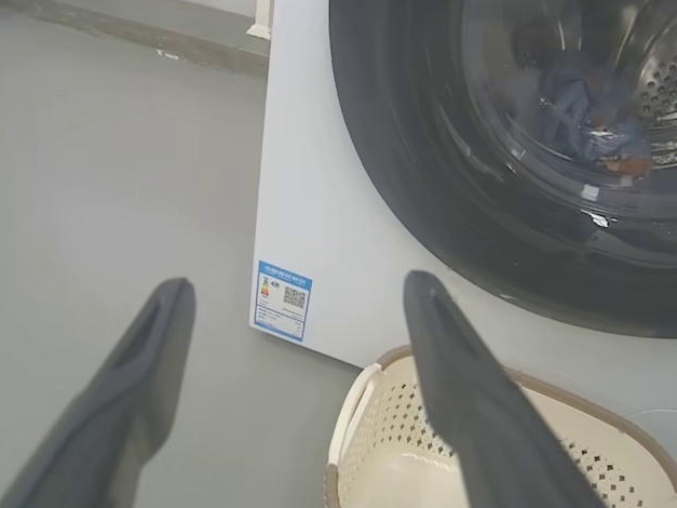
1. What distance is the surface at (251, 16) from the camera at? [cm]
Estimated at 136.0 centimeters.
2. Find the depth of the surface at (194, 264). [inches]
Around 30.8 inches.
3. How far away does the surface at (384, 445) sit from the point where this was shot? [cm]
Close to 59.2 centimeters.
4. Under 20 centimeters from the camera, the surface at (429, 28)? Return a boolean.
False
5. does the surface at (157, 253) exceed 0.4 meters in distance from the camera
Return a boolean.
True
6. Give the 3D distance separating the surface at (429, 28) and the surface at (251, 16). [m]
~1.104 meters
